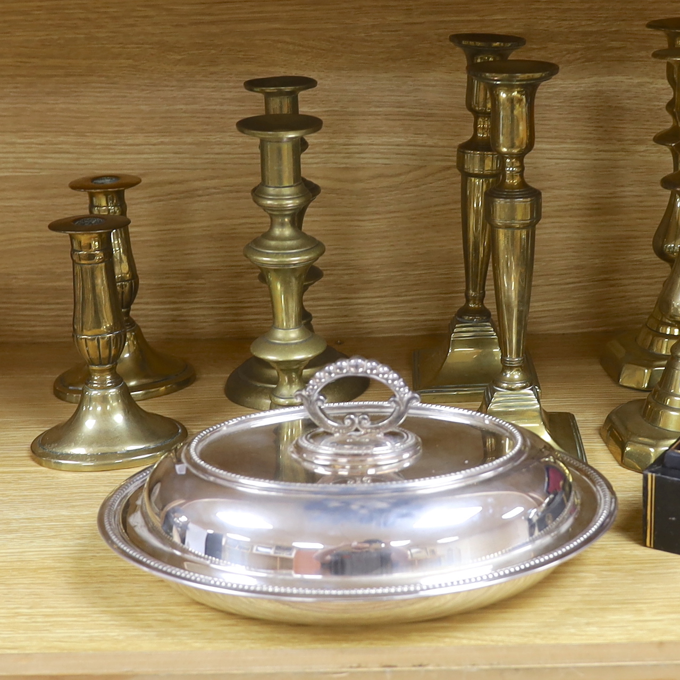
(1) Identify the one closer to the camera: point column 207, row 486 or point column 217, row 322.
Solution: Point column 207, row 486.
(2) Identify the one closer to the camera: point column 153, row 30 or the silver plated dish cover.
Solution: The silver plated dish cover.
(3) Give the depth of point column 363, row 554 relative to the camera. Round it.
Solution: Approximately 84 cm.
(4) Taking depth into account, what's the distance between the silver plated dish cover located at column 357, row 509 and point column 153, row 30? Round it.
Solution: Approximately 49 cm.
